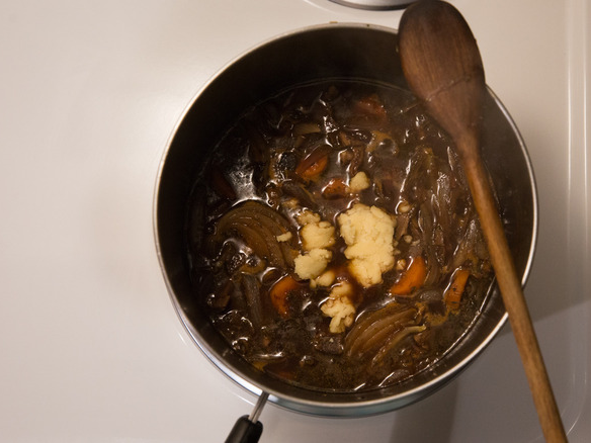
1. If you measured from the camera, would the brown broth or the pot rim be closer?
Closer: the pot rim
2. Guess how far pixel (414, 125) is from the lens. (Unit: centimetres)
Roughly 39.5 cm.
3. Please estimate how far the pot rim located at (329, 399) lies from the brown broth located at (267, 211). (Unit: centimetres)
~11.3 cm
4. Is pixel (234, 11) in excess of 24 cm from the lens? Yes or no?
yes
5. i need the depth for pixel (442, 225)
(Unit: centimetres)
Close to 38.5 cm.
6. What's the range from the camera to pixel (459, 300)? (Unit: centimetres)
It's about 37.8 cm away.
